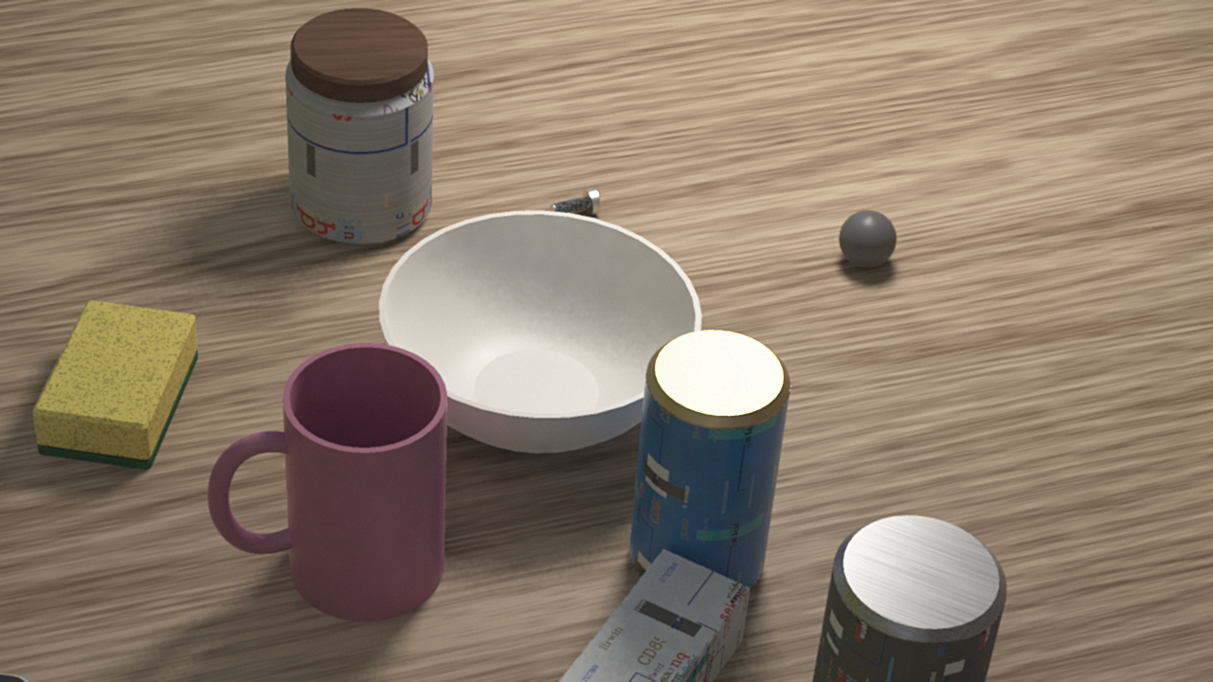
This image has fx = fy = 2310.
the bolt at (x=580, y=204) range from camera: 132 centimeters.
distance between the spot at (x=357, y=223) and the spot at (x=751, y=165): 25 centimeters.
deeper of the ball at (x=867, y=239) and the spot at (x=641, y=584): The ball at (x=867, y=239).
